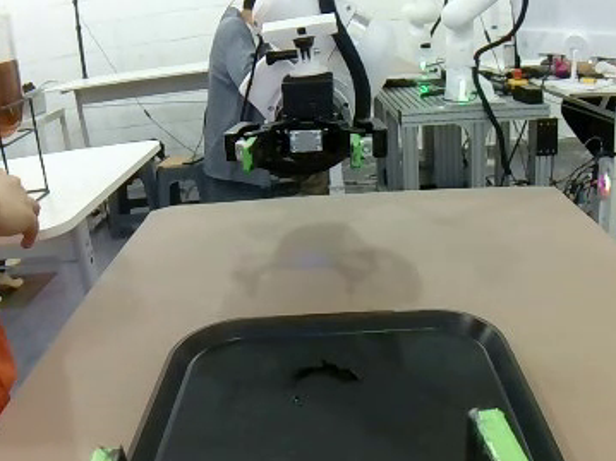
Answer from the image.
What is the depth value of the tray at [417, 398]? 17.0 in
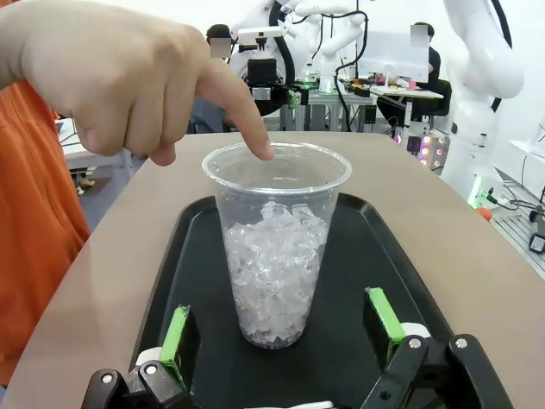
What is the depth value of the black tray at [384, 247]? 14.3 in
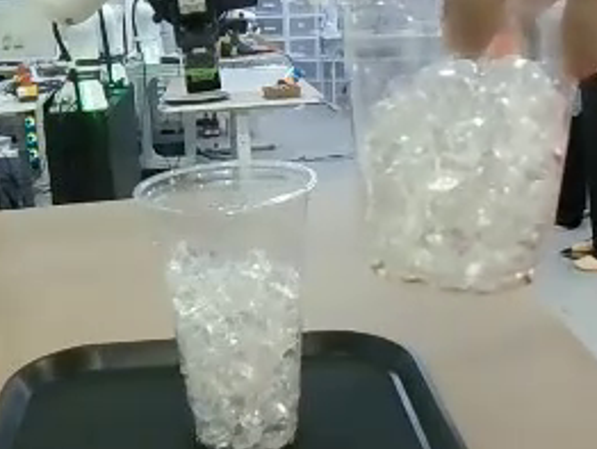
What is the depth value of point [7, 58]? 133.3 in
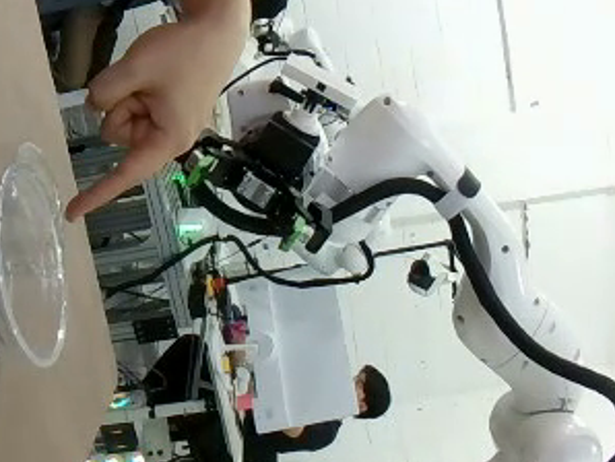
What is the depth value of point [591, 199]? 154.7 in
